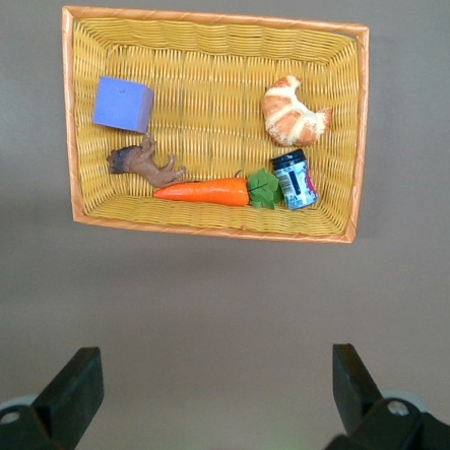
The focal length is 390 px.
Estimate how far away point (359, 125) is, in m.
0.521
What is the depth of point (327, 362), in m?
0.637
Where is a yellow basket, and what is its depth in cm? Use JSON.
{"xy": [209, 66], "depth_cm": 56.3}
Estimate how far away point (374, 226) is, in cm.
60.1
